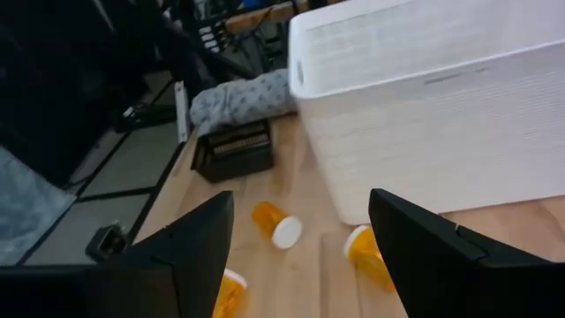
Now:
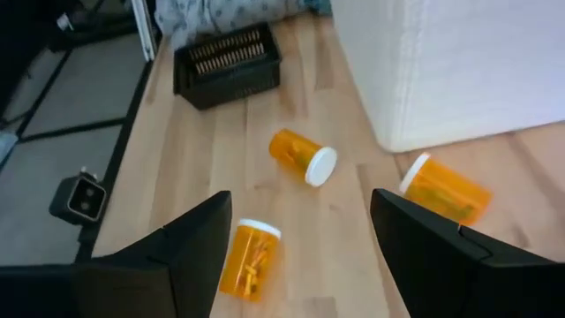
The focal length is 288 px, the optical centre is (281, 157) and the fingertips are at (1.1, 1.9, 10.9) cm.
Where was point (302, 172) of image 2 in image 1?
[270, 236]
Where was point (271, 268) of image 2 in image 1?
[236, 313]
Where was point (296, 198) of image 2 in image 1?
[267, 258]
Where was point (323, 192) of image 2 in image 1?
[289, 254]
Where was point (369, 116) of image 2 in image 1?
[331, 194]
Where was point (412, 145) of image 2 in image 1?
[362, 220]
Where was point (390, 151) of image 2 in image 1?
[347, 223]
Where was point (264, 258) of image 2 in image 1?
[232, 303]
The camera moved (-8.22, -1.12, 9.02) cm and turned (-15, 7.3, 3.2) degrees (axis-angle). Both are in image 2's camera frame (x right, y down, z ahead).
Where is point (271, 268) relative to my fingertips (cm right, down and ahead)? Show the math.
Match in image 1: (236, 313)
Lens distortion: small
Without the rotation = (236, 313) rotated by (15, -7.3, -3.2) degrees = (210, 231)
Disparity in x = 210 - 271 = -61 px
Pixels from centre = 210 - 281 = -71 px
Depth = (focal length * move right - pixels from centre * move ahead) / disparity = (288 * (-8.22) - (-71) * 9.02) / (-61) = (-2367.36 - (-640.42)) / (-61) = -1726.94 / (-61) = 28.3 cm
Right of the camera = (x - centre x) * depth / focal length = (271 - 281) * 28.3 / 288 = -1.0 cm
Down from the camera = (y - centre y) * depth / focal length = (268 - 157) * 28.3 / 288 = 10.9 cm
Offset = (right, down, depth) - fingertips = (-1.0, 10.9, 28.3) - (1.1, 1.9, 10.9) = (-2.1, 9.0, 17.4) cm
Would the fingertips close on that exact spot? no
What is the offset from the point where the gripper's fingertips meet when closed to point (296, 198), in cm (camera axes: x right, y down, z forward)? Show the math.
Match in image 1: (267, 258)
Lens distortion: small
Without the rotation = (267, 258) rotated by (15, -7.3, -3.2) degrees = (235, 181)
Disparity in x = 235 - 296 = -61 px
Pixels from centre = 235 - 281 = -46 px
Depth = (focal length * move right - pixels from centre * move ahead) / disparity = (288 * (-8.22) - (-46) * 9.02) / (-61) = (-2367.36 - (-414.92)) / (-61) = -1952.44 / (-61) = 32.0 cm
Right of the camera = (x - centre x) * depth / focal length = (296 - 281) * 32.0 / 288 = 1.7 cm
Down from the camera = (y - centre y) * depth / focal length = (198 - 157) * 32.0 / 288 = 4.6 cm
Offset = (right, down, depth) - fingertips = (1.7, 4.6, 32.0) - (1.1, 1.9, 10.9) = (0.6, 2.7, 21.1) cm
Would the fingertips close on that exact spot? no
